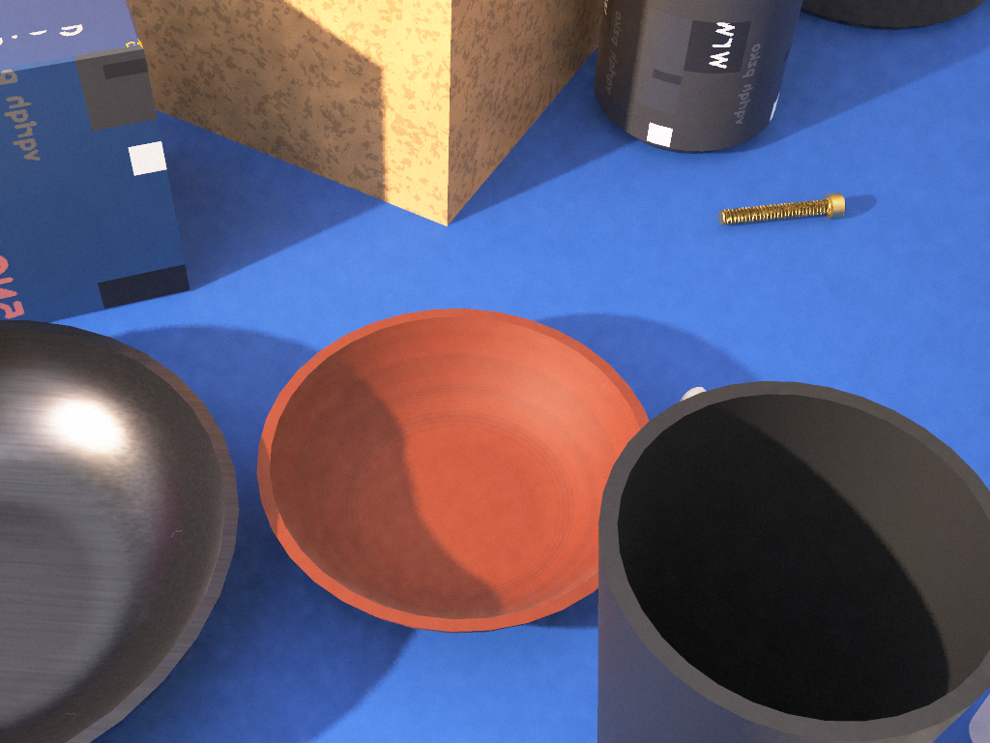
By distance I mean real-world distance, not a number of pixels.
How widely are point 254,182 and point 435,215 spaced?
0.059m

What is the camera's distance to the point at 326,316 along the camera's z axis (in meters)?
0.369

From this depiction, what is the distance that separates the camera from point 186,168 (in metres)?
0.408

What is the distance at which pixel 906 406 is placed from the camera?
0.357m

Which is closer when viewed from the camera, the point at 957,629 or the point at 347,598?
the point at 957,629

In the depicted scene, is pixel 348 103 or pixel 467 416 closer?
pixel 467 416

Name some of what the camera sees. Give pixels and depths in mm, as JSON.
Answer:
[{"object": "bolt", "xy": [786, 210], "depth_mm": 399}]

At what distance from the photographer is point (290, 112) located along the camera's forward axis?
1.299 feet

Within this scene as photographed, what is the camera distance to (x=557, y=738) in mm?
289

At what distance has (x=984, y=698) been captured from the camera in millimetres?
300

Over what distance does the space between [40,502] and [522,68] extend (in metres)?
0.193

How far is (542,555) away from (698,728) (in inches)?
4.75

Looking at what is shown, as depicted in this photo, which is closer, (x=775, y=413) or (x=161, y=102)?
(x=775, y=413)

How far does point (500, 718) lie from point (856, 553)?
3.66 inches

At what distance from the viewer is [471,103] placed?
1.232 ft

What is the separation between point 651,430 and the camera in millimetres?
219

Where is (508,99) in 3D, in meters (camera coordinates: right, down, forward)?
(0.004, -0.084, 0.401)

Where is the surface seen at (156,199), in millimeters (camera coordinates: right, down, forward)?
(-90, -46, 345)
